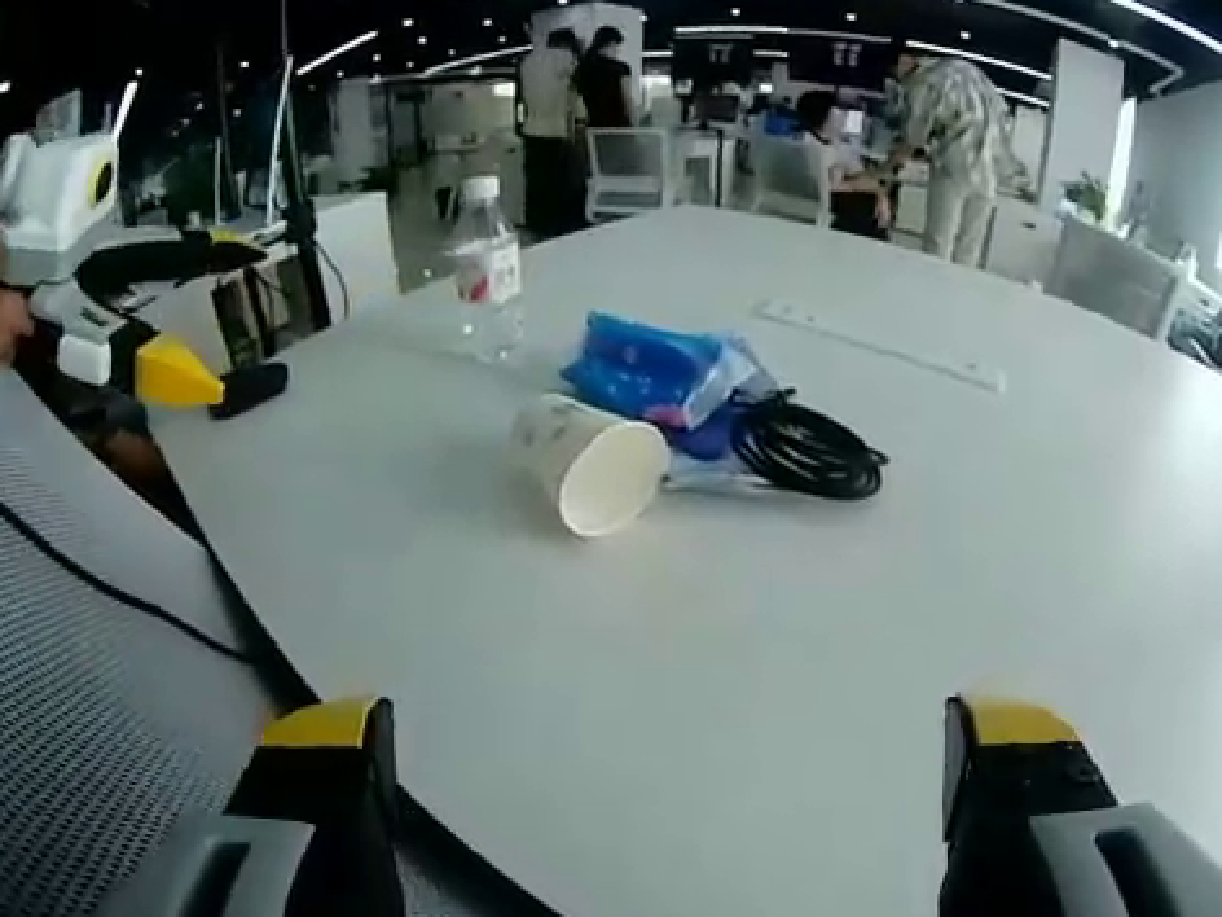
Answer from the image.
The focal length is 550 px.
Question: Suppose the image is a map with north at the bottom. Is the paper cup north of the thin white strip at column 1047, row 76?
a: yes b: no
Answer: a

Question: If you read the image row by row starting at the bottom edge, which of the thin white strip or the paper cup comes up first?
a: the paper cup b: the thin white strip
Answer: a

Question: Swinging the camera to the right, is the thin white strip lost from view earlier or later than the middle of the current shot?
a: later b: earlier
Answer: a

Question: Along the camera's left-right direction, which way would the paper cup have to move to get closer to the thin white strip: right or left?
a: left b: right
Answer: b

